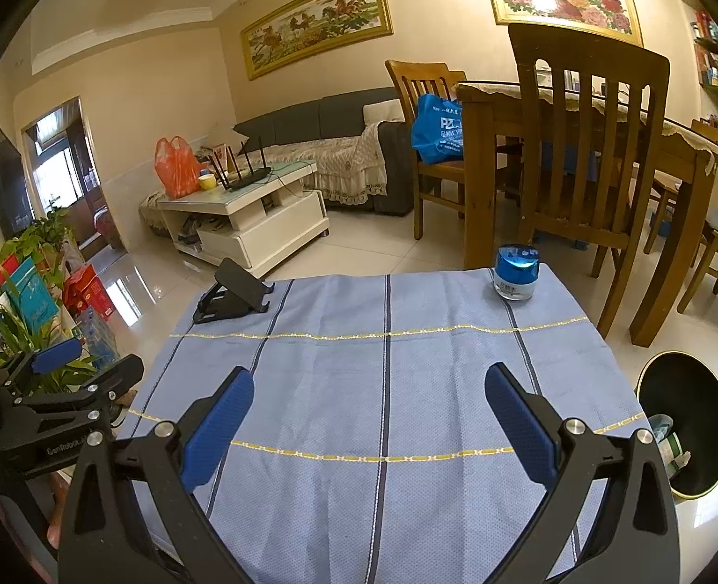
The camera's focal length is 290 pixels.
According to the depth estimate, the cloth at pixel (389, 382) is 29.4 cm from the camera.
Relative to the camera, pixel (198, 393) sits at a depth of 31.3 cm.
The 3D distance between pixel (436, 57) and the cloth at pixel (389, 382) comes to 231.0 cm.
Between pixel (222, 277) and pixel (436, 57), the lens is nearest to pixel (222, 277).
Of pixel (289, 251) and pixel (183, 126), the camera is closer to pixel (289, 251).
